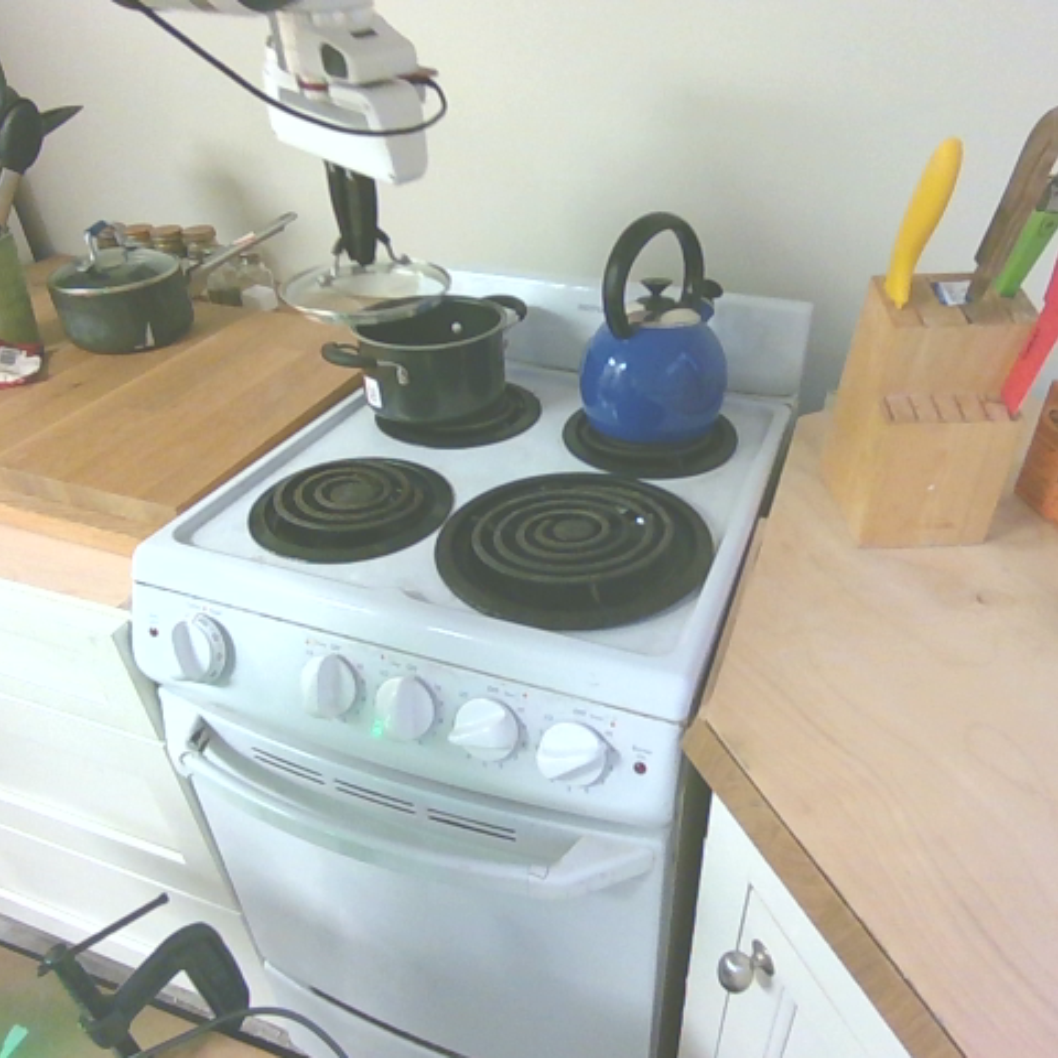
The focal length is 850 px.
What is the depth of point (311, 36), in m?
0.662
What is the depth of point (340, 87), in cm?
67.9
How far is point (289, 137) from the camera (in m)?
0.790
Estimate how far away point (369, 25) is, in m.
0.680
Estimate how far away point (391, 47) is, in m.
0.666
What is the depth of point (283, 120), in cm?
78.4
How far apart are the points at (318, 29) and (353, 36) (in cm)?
2.7
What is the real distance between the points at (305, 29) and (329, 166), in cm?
12.9
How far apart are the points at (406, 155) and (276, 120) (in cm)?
18.3
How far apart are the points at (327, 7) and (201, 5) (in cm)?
9.4
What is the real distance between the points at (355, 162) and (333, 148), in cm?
3.3
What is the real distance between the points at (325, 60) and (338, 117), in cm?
5.6
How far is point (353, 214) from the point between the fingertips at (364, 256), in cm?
5.0
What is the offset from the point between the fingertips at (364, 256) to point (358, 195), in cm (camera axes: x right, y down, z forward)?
0.8, -3.8, -5.7
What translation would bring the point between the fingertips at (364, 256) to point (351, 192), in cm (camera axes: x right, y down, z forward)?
0.2, -3.9, -5.8
